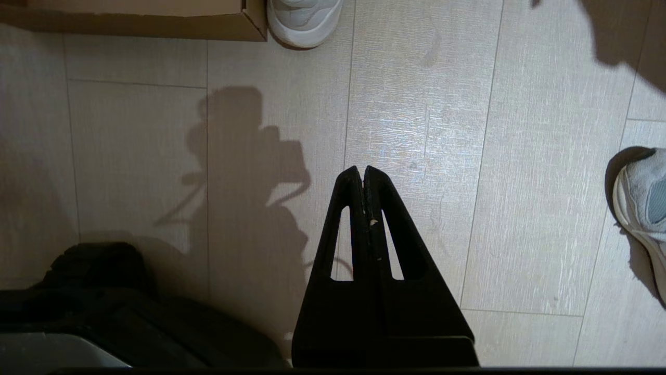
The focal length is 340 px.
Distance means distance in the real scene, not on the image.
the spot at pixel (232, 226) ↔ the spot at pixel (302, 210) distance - 11 cm.
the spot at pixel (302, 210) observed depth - 50 cm.
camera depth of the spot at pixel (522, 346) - 53 cm.
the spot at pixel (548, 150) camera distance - 47 cm.
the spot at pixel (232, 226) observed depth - 51 cm.
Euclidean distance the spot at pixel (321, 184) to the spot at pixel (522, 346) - 41 cm.
